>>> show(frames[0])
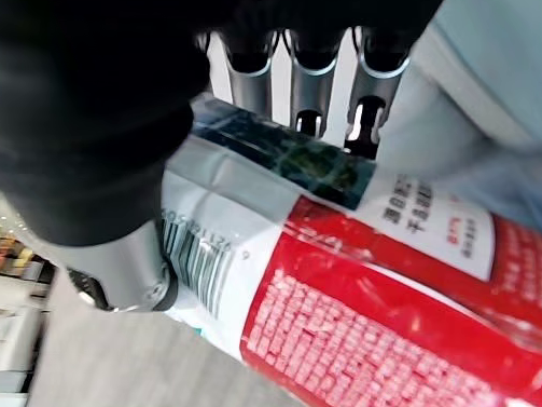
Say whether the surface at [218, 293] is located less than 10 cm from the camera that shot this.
Yep.
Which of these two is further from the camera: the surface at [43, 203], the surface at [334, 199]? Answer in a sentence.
Of the surface at [43, 203] and the surface at [334, 199], the one with the larger depth is the surface at [334, 199].
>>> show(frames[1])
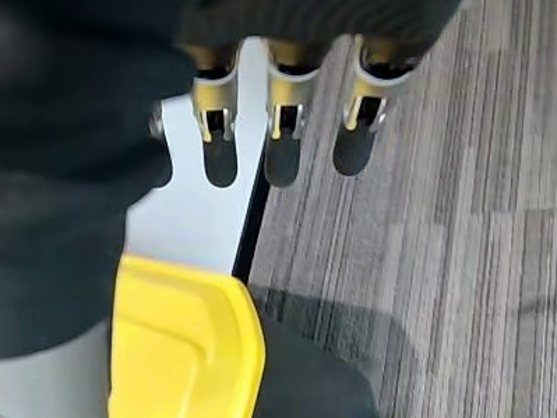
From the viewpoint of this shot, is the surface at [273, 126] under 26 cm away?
Yep.
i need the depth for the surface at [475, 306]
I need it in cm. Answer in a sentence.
As far as I can tell, the surface at [475, 306] is 64.4 cm from the camera.
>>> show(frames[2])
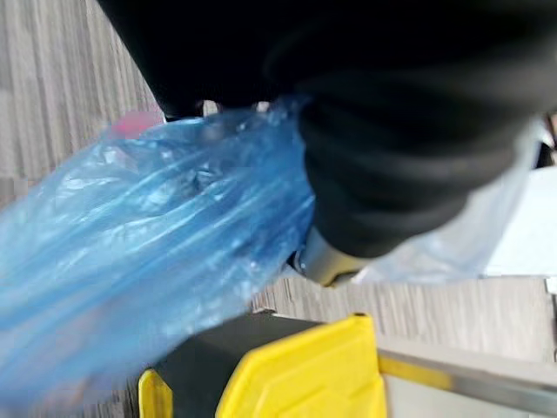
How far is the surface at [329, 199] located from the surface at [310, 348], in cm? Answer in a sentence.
Taking depth into account, the surface at [329, 199] and the surface at [310, 348] are 33.7 cm apart.
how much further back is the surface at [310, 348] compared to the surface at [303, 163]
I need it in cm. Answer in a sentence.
Depth-wise, the surface at [310, 348] exceeds the surface at [303, 163] by 28.8 cm.
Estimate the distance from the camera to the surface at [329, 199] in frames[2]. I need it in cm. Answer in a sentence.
The camera is separated from the surface at [329, 199] in frames[2] by 6.4 cm.
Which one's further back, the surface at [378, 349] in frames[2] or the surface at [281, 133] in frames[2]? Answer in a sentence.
Of the surface at [378, 349] in frames[2] and the surface at [281, 133] in frames[2], the more distant from the viewpoint is the surface at [378, 349] in frames[2].
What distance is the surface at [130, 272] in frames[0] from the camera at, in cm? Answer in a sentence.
The camera sees the surface at [130, 272] in frames[0] at a depth of 7.9 cm.
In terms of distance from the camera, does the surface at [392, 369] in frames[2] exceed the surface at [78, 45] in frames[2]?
Nope.
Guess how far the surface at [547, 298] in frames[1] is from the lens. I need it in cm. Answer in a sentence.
The surface at [547, 298] in frames[1] has a depth from the camera of 61.6 cm.
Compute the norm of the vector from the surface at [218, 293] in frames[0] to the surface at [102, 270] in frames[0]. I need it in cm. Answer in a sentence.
Going straight from the surface at [218, 293] in frames[0] to the surface at [102, 270] in frames[0] covers 2.7 cm.
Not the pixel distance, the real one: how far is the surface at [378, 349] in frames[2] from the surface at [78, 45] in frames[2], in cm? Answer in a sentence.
Measured point to point, the surface at [378, 349] in frames[2] and the surface at [78, 45] in frames[2] are 86.1 cm apart.
